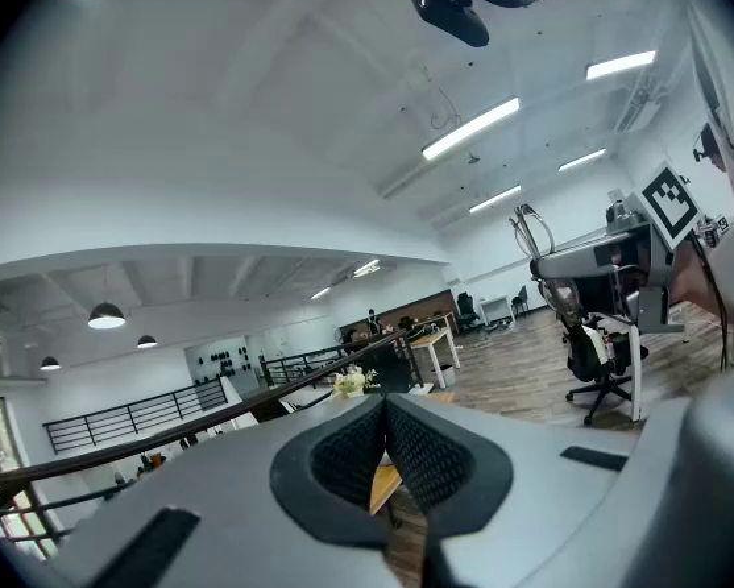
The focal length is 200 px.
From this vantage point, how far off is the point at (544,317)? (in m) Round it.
about 3.92 m
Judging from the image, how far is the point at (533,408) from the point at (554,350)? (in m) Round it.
about 1.50 m
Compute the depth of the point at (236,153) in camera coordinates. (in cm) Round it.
about 166 cm
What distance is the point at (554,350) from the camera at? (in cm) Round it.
about 223 cm
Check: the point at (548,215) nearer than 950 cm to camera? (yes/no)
yes
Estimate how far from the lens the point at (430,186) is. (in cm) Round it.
about 397 cm
